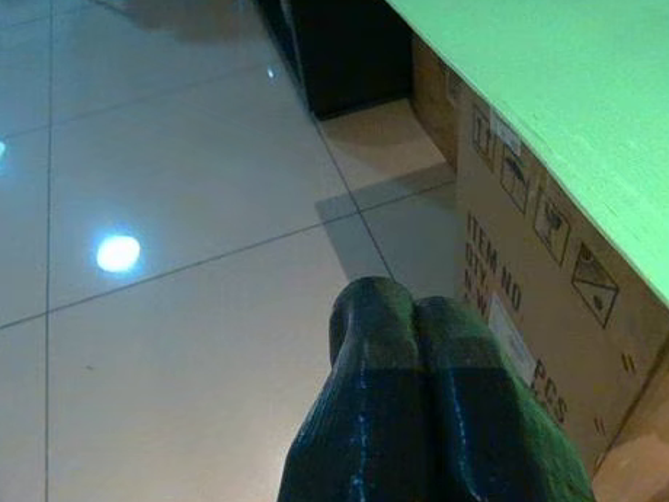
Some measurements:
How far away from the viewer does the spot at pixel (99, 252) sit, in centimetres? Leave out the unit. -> 98.0
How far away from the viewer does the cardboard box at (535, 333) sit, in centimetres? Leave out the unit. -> 51.9
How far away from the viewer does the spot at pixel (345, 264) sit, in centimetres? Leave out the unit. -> 91.2
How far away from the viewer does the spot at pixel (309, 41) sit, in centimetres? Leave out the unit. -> 95.7
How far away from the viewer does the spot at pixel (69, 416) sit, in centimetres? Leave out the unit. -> 81.7
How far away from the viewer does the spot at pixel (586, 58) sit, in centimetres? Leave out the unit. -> 30.9
